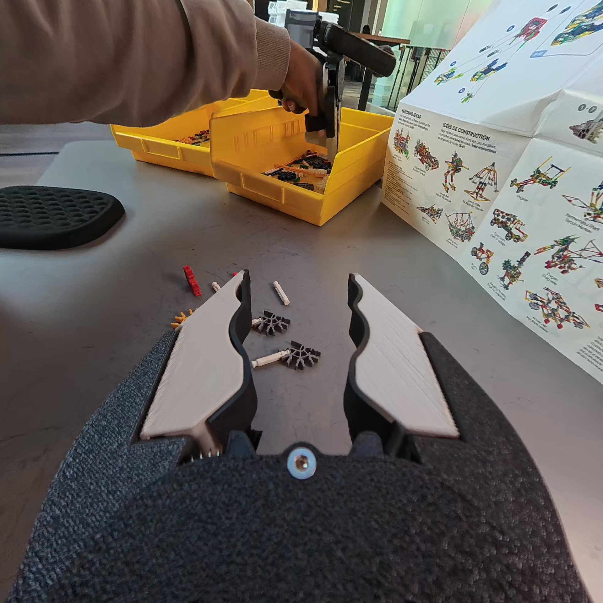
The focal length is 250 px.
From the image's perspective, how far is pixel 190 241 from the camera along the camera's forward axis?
328 mm

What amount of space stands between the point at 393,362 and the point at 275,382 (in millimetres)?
140

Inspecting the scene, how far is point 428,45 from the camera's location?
3778mm

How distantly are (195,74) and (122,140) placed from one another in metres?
0.257

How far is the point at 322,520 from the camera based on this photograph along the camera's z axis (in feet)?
0.145

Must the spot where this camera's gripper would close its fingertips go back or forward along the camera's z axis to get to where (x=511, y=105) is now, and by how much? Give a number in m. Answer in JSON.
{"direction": "forward", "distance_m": 0.089}

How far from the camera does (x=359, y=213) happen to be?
42.0cm

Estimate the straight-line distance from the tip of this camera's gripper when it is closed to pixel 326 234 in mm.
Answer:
229

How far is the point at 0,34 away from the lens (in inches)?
7.83

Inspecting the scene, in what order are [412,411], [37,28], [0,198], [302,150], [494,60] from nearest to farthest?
[412,411]
[37,28]
[494,60]
[0,198]
[302,150]

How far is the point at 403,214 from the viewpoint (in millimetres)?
408

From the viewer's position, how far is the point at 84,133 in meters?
2.532

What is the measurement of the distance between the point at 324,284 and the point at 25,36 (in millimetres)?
330

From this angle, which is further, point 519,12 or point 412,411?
point 519,12

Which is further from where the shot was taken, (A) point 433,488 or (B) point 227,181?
(B) point 227,181

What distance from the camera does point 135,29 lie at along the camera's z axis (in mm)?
252

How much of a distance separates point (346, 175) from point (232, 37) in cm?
21.3

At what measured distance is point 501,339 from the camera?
25.1 centimetres

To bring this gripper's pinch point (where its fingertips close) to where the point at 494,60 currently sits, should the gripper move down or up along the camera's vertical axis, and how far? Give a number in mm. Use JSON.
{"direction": "up", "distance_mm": 248}

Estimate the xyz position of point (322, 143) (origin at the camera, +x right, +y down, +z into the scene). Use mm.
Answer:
(38, -291, 467)

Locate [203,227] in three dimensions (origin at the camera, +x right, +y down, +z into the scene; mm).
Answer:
(-136, -103, 354)

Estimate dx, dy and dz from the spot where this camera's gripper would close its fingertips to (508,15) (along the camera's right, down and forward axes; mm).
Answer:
(233, -308, 132)

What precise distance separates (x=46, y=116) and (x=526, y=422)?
0.520m

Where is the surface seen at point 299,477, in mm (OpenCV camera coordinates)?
(0, 36, 51)

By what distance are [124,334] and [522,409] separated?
0.338 meters

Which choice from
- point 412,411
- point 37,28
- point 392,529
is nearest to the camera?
point 392,529

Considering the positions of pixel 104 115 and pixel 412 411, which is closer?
pixel 412 411
